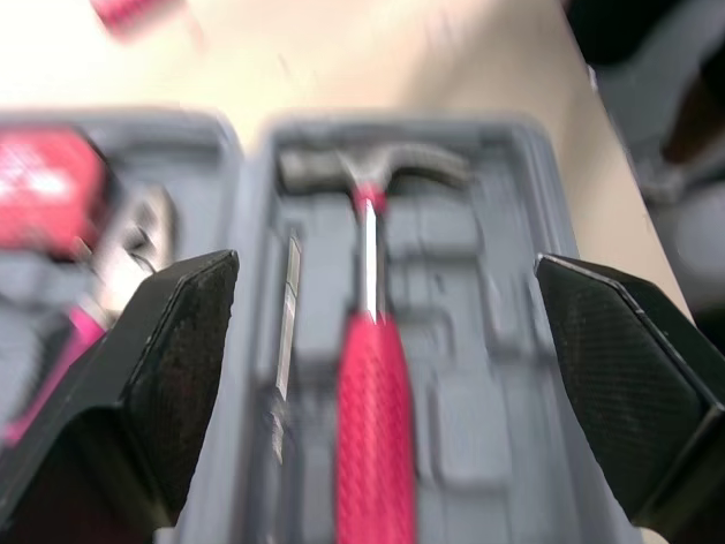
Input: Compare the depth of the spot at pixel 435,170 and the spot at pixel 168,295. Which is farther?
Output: the spot at pixel 435,170
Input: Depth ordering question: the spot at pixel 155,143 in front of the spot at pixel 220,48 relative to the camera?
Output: yes
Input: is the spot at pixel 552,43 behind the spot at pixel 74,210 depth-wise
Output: yes
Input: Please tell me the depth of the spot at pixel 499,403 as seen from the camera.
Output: approx. 13.9 centimeters
